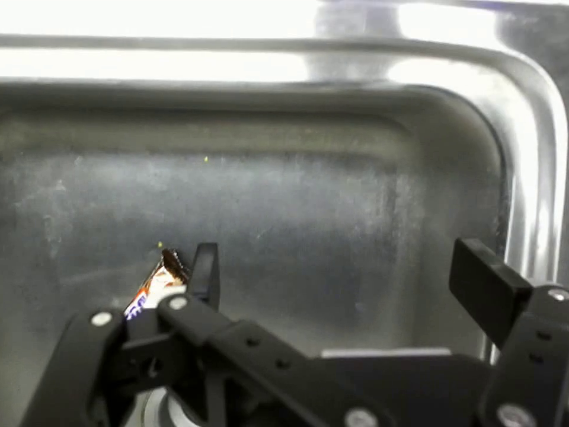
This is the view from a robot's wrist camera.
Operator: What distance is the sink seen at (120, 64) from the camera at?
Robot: roughly 21.4 cm
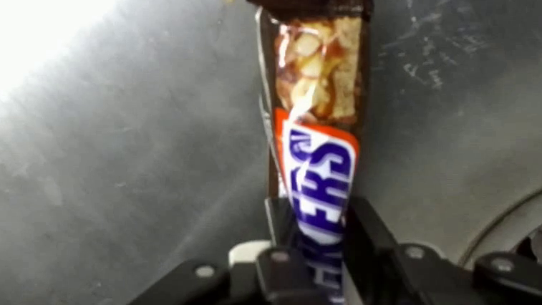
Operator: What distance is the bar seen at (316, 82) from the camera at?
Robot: roughly 13.6 cm
